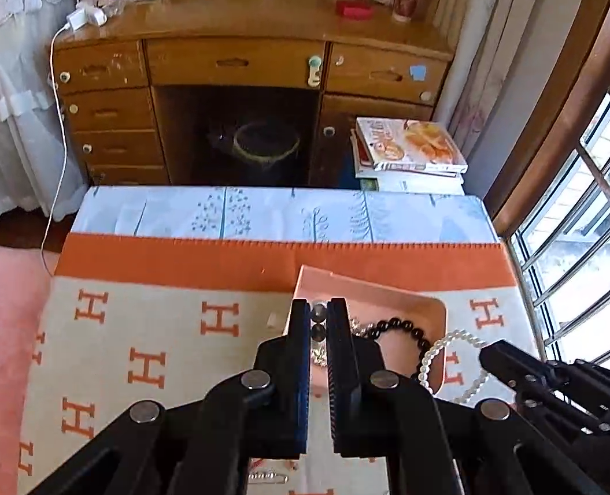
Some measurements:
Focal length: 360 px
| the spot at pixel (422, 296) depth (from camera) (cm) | 39.8 |
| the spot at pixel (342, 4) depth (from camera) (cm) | 85.2 |
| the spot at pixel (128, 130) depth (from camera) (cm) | 100.0 |
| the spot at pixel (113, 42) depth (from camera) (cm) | 74.4 |
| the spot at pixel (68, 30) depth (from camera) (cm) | 75.2 |
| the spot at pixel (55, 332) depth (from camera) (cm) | 36.7 |
